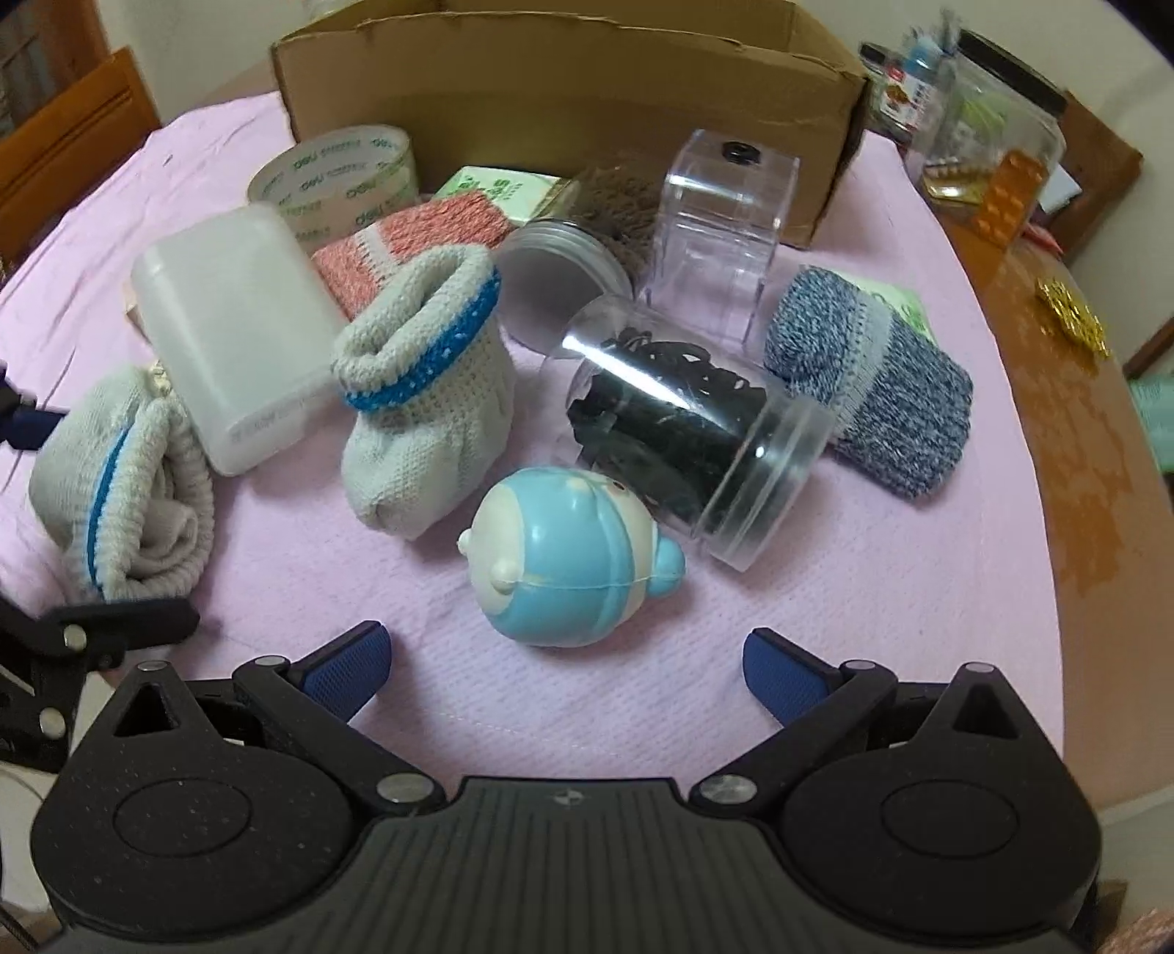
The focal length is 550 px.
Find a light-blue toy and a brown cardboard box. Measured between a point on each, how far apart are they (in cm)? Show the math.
Light-blue toy: at (564, 551), depth ≈ 12.2 cm
Brown cardboard box: at (556, 91), depth ≈ 19.8 cm
Gap across the image ≈ 19.9 cm
Depth gap = 19.8 − 12.2 = 7.6 cm
Straight-line distance = √(gap across the image² + depth gap²) = √(19.9² + 7.6²) = 21.3 cm
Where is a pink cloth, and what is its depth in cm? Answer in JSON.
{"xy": [939, 584], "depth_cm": 15.9}
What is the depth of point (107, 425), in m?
0.136
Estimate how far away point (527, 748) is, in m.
0.137
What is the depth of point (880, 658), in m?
0.148
